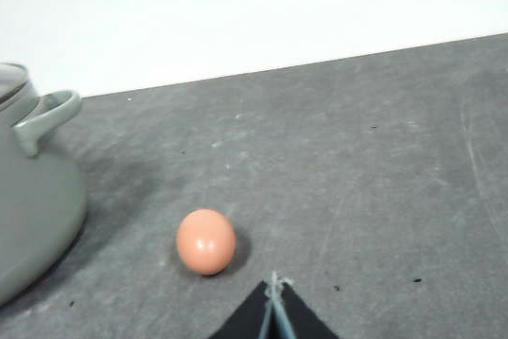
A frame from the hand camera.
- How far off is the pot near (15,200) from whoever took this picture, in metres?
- 0.298 metres
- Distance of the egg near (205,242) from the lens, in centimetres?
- 29.6 centimetres
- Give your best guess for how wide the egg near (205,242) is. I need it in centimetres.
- 4.4 centimetres
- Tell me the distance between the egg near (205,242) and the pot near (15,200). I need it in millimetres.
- 135 millimetres
